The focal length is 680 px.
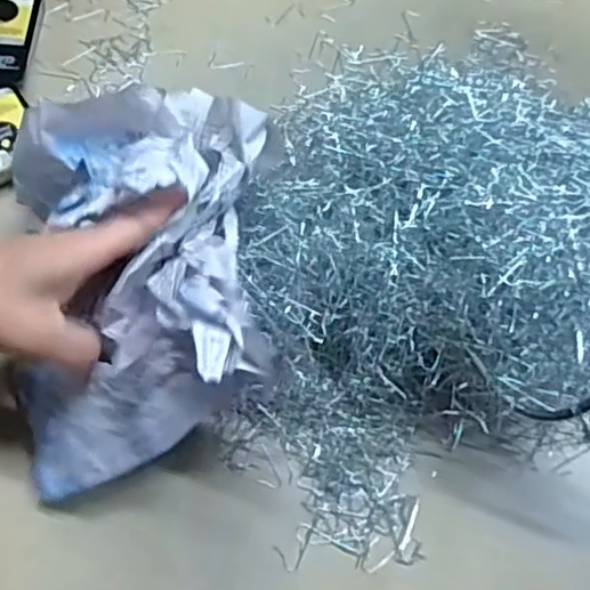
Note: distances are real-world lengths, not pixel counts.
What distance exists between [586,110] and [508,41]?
0.166m

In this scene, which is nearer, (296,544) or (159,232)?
(159,232)

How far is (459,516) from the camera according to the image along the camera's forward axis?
16.36 inches

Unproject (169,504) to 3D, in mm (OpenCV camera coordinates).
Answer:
(-74, 119, 397)

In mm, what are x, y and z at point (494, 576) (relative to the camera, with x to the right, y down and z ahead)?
(109, 155, 411)

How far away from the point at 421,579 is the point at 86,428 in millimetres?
203

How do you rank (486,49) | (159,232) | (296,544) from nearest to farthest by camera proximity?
(159,232) < (296,544) < (486,49)

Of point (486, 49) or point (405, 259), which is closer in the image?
point (405, 259)

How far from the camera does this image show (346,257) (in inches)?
15.18

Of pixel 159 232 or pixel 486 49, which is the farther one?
pixel 486 49

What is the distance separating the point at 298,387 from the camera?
1.351ft

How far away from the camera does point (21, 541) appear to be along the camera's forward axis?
378 mm

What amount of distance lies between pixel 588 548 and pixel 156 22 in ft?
1.534

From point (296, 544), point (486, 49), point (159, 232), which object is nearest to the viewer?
point (159, 232)

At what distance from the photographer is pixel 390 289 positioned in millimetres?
382

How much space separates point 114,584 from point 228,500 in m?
0.076

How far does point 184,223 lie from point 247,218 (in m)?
0.043

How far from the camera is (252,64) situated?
51.7cm

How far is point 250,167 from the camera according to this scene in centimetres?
36.4

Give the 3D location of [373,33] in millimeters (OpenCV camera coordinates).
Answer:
(63, -217, 545)

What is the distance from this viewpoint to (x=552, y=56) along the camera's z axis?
22.02 inches

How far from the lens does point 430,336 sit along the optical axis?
0.383 meters

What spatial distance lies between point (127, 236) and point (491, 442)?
251 mm
